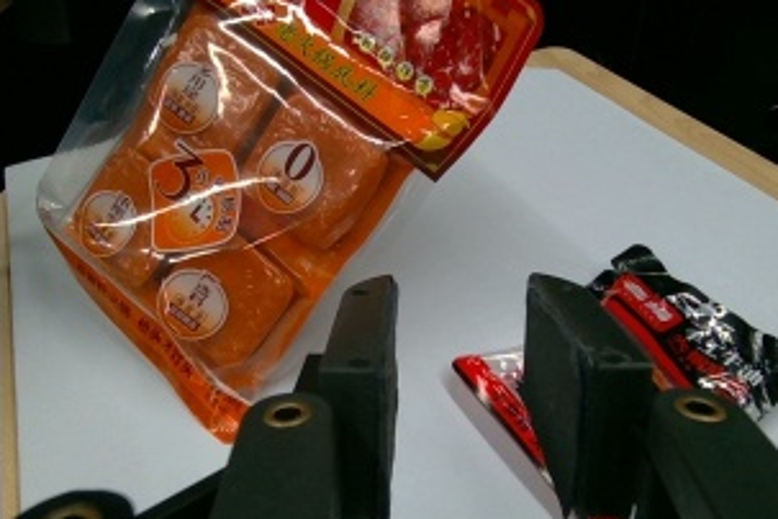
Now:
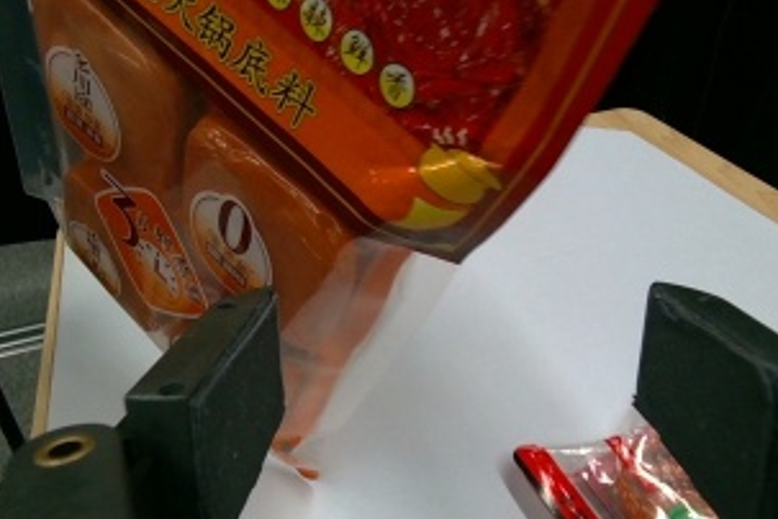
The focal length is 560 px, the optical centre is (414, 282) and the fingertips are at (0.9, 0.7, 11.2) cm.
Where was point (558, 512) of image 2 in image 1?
[492, 407]
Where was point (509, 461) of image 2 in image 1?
[449, 369]
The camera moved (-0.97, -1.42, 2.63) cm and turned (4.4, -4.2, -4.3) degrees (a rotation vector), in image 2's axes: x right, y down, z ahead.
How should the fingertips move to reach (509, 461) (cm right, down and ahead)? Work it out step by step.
In image 1: (449, 369)
Lens distortion: small
Without the rotation = (449, 369) rotated by (-4.4, 4.2, 4.3) degrees = (483, 418)
Disparity in y = 418 - 461 = -43 px
Pixels from centre = 418 - 282 = 136 px
Depth = (focal length * move down - pixels from centre * move ahead) / disparity = (560 * (-1.42) - 136 * 2.63) / (-43) = (-795.2 - 357.68) / (-43) = -1152.88 / (-43) = 26.8 cm
Right of the camera = (x - centre x) * depth / focal length = (509 - 414) * 26.8 / 560 = 4.5 cm
Down from the camera = (y - centre y) * depth / focal length = (461 - 282) * 26.8 / 560 = 8.6 cm
Offset = (right, down, depth) - fingertips = (4.5, 8.6, 26.8) - (0.9, 0.7, 11.2) = (3.6, 7.9, 15.6) cm
Between the fingers? no
